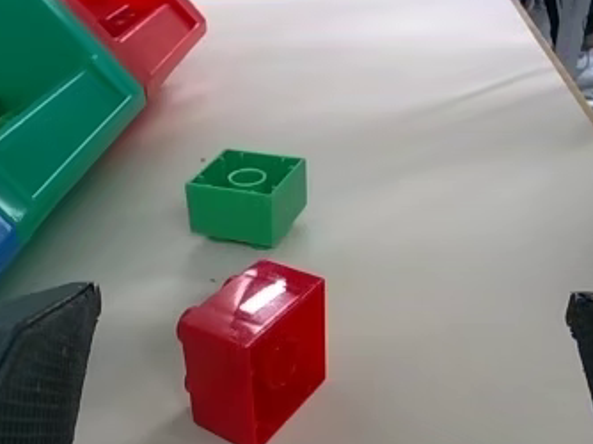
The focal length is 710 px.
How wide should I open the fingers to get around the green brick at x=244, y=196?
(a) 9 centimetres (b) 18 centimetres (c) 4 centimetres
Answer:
(c) 4 centimetres
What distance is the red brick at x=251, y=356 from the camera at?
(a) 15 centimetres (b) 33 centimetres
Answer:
(a) 15 centimetres
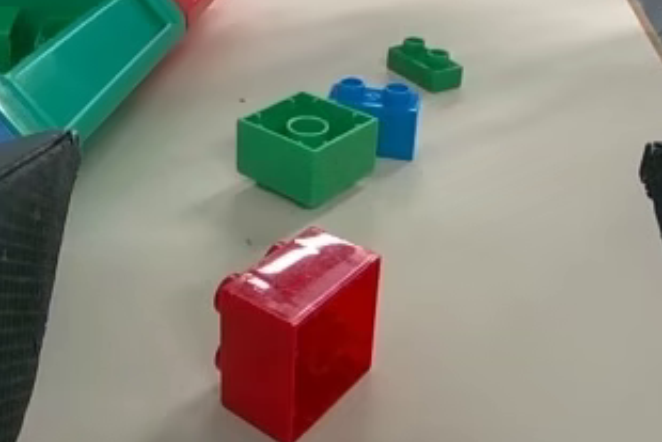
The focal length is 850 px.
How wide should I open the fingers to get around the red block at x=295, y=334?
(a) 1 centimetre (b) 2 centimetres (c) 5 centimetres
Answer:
(c) 5 centimetres
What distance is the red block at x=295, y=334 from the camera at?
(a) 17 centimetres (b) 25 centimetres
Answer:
(a) 17 centimetres
